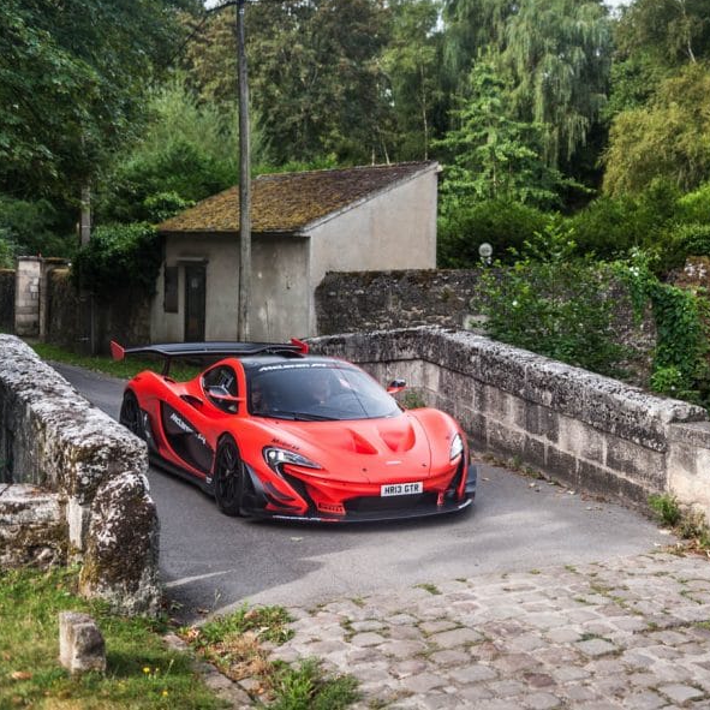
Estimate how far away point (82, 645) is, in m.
4.531
